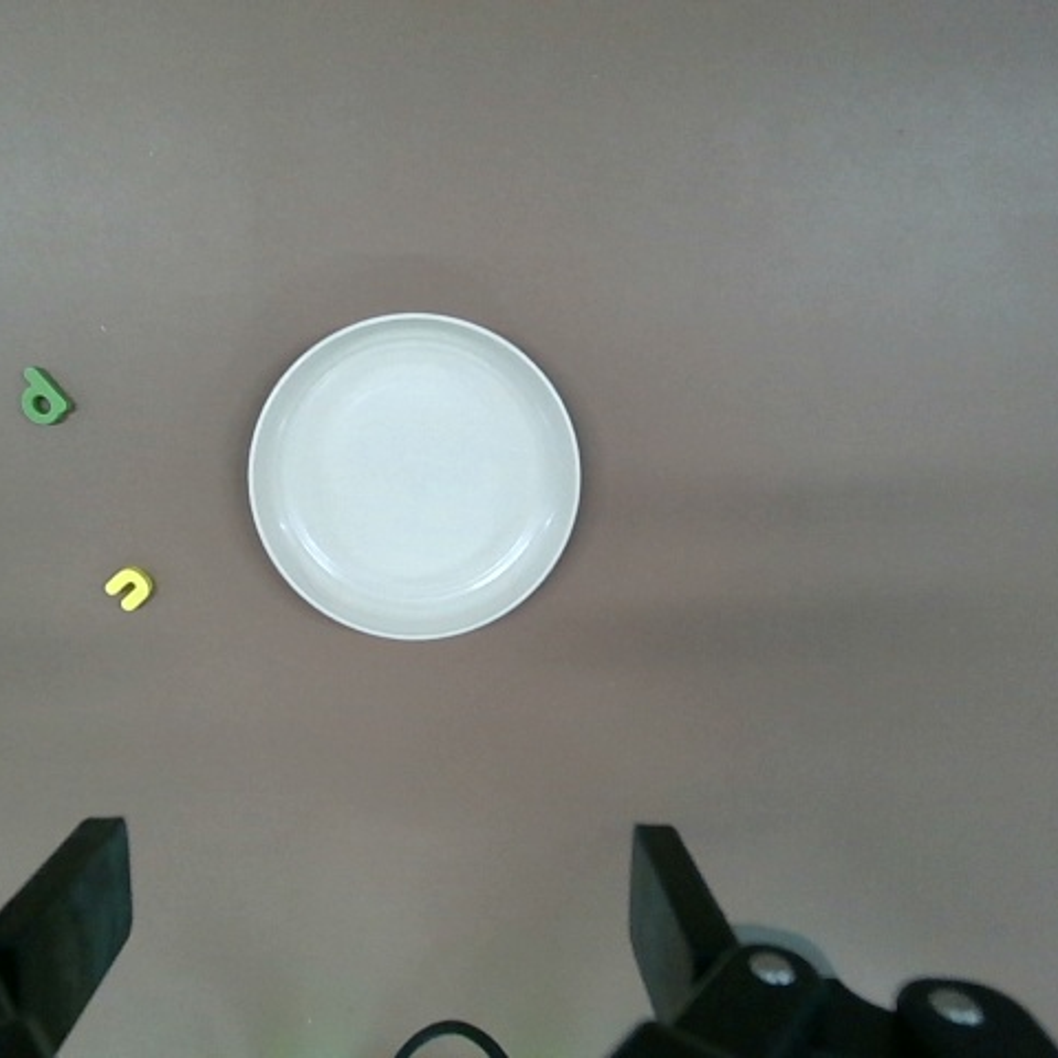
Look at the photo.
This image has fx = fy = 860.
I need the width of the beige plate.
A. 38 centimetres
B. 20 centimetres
B. 20 centimetres
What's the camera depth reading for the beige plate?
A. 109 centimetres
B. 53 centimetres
B. 53 centimetres
